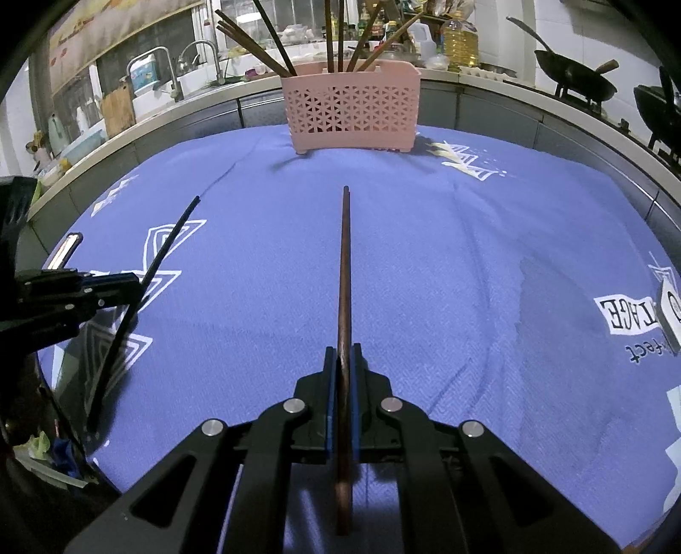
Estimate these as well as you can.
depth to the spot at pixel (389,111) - 9.8 inches
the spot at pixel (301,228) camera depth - 7.7 inches
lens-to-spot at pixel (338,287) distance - 6.2 inches
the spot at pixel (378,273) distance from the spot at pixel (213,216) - 6.6 inches
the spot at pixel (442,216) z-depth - 7.6 inches
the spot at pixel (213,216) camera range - 8.7 inches
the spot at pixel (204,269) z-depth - 7.0 inches
